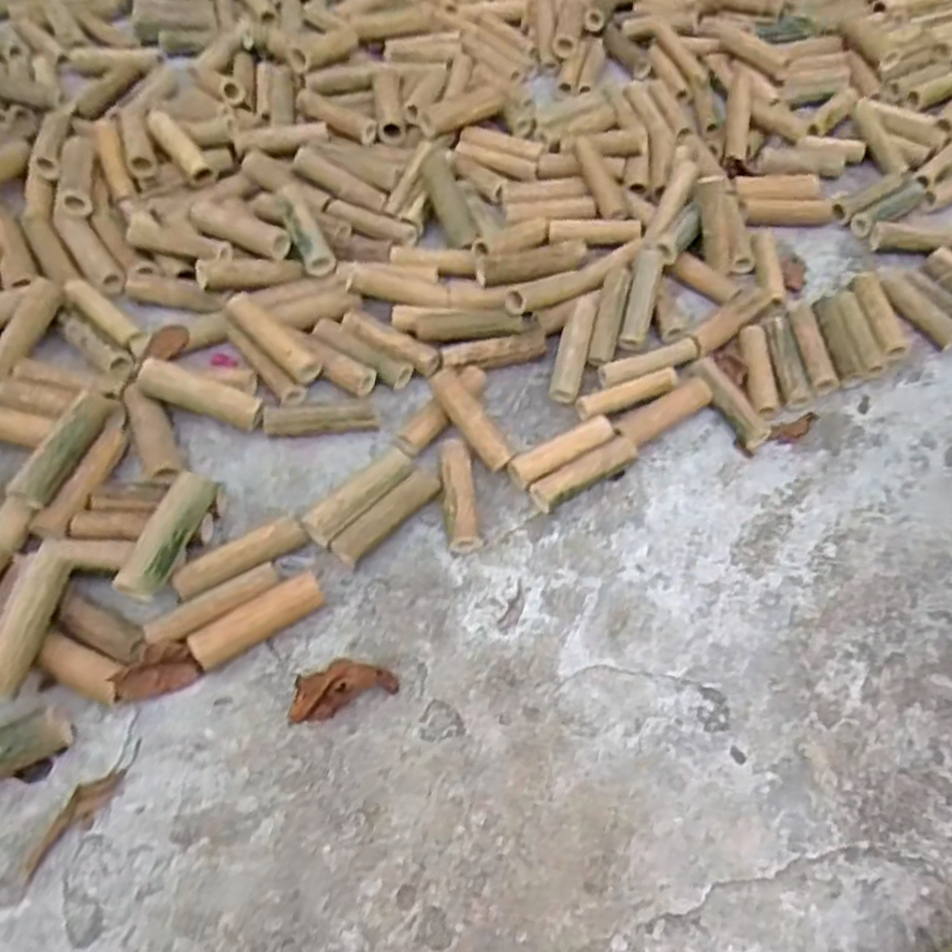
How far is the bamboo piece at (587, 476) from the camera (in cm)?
129.1
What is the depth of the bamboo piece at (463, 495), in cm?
123.9
